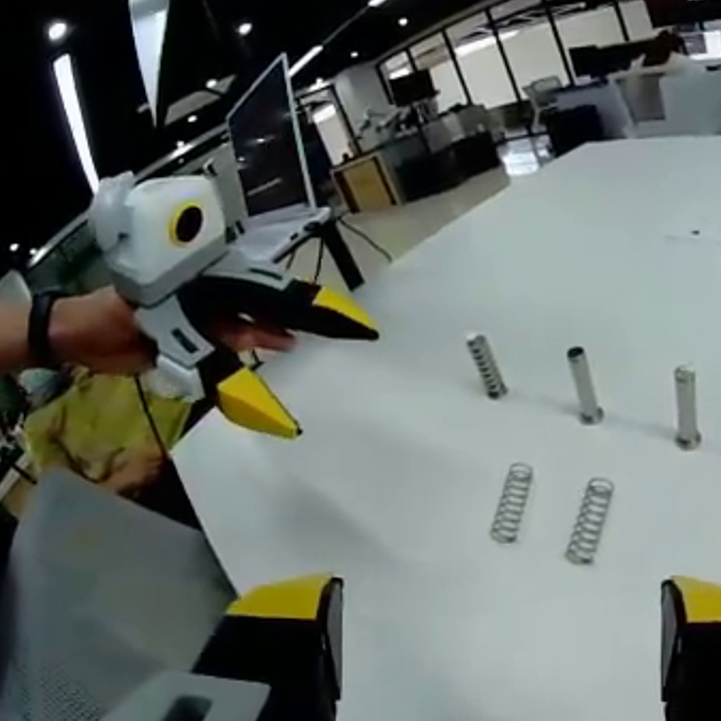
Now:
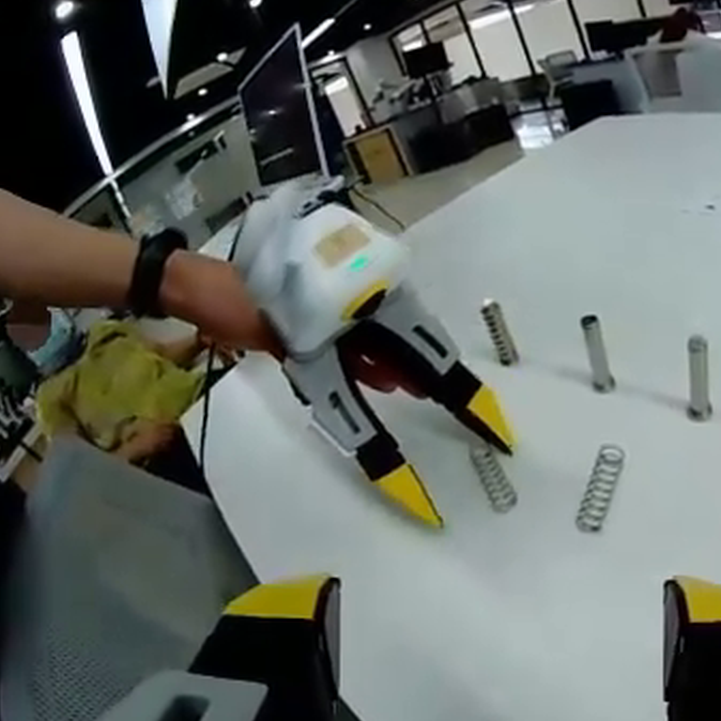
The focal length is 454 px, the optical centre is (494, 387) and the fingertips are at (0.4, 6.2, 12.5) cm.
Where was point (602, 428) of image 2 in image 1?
[590, 460]
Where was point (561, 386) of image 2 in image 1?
[549, 418]
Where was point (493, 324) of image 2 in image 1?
[479, 357]
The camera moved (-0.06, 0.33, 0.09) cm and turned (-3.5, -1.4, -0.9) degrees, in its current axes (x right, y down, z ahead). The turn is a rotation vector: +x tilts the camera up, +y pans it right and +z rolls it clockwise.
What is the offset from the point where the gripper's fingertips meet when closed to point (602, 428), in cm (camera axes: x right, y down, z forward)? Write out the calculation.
In image 1: (590, 460)
Lens distortion: small
Corrected for the turn = (590, 460) rotated by (3.5, 1.4, 0.9) degrees = (600, 434)
Parallax in y = 434 - 428 = 6 px, too small to triangulate
Estimated depth ≈ 29.1 cm
Right of the camera ≈ 7.1 cm
Down from the camera ≈ 2.7 cm
Offset = (right, down, depth) - fingertips = (7.1, 2.7, 29.1) - (0.4, 6.2, 12.5) = (6.7, -3.5, 16.6) cm
Between the fingers? no
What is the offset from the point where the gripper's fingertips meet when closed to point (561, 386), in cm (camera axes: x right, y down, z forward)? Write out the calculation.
In image 1: (549, 418)
Lens distortion: small
Corrected for the turn = (549, 418) rotated by (3.5, 1.4, 0.9) degrees = (560, 391)
Parallax in y = 391 - 386 = 5 px, too small to triangulate
Estimated depth ≈ 33.4 cm
Right of the camera = (x - centre x) × depth / focal length = (561 - 494) × 33.4 / 454 = 4.9 cm
Down from the camera = (y - centre y) × depth / focal length = (386 - 387) × 33.4 / 454 = -0.1 cm
Offset = (right, down, depth) - fingertips = (4.9, -0.1, 33.4) - (0.4, 6.2, 12.5) = (4.5, -6.3, 20.9) cm
Between the fingers? no
